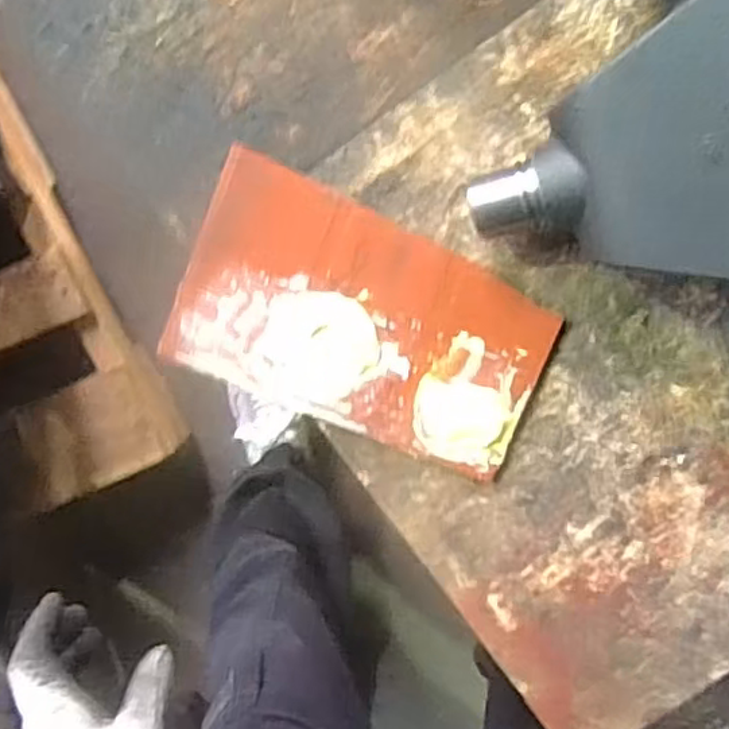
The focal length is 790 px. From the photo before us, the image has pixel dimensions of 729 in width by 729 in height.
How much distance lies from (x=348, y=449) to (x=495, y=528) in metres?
0.145

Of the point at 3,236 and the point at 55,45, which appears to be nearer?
the point at 55,45

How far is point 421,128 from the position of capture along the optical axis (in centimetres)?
62.1

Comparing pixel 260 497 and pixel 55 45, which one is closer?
pixel 55 45

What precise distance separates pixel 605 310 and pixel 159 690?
43.1cm

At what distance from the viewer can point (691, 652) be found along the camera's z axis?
2.293 feet

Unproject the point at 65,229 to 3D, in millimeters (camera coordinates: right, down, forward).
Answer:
(-386, -180, 1069)

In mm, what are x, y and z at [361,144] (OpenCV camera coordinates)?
(0, -176, 625)

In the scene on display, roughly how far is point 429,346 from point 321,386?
0.095 m

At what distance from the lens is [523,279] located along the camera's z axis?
0.641 m

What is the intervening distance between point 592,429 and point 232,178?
360 millimetres

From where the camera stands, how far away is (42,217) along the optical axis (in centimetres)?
104.0

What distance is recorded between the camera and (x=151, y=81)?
620 mm

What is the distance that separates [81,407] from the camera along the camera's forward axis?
1.074 meters

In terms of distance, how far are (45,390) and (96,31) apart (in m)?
0.611

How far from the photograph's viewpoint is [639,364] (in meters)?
0.653

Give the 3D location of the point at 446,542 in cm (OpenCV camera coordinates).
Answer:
(7.4, 15.3, 69.5)

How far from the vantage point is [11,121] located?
105.6 cm

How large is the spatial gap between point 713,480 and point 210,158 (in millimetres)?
499

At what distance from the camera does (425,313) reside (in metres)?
0.642
